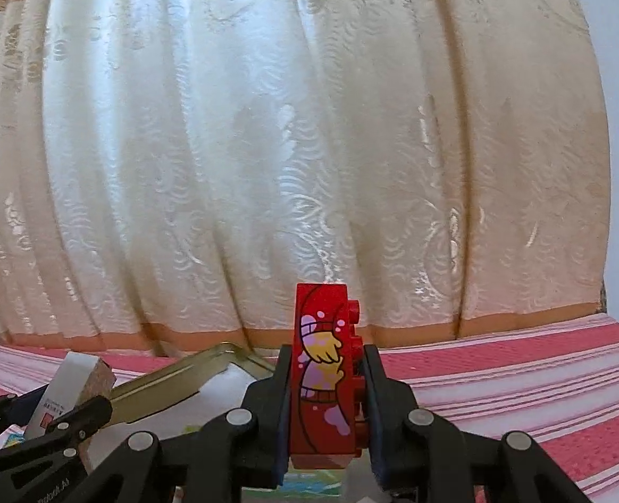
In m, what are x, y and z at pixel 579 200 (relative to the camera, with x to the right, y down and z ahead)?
(0.332, -0.069, 0.299)

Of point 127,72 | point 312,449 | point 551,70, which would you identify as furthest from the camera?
point 127,72

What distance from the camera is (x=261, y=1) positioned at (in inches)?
10.90

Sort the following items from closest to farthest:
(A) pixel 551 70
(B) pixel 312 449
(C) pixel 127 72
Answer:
(B) pixel 312 449 → (A) pixel 551 70 → (C) pixel 127 72

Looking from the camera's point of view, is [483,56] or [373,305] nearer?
[483,56]

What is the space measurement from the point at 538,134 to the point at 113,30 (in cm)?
59.5

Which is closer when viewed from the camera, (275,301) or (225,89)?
(225,89)

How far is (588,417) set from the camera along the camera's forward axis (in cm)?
18.4

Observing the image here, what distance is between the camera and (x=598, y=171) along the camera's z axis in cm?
27.9

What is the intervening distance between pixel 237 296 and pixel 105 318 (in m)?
0.211

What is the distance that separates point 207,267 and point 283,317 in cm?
11.0

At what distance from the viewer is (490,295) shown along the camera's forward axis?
13.82 inches

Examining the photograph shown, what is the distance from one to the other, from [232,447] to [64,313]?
1.714 feet

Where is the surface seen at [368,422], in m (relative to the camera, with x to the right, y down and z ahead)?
(0.017, 0.049, 0.084)

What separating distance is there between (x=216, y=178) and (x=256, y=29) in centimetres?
17.9

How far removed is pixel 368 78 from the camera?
1.024ft

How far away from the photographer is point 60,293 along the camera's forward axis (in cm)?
40.4

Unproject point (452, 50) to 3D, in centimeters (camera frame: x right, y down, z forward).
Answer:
(14.6, -21.4, 27.2)

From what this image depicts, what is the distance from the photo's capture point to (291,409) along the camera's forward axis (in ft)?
0.291

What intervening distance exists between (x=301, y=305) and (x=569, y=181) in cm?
37.6

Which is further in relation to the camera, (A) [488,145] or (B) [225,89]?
(B) [225,89]

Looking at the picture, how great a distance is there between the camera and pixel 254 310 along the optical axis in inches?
15.69

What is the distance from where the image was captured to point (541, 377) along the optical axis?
0.262 m
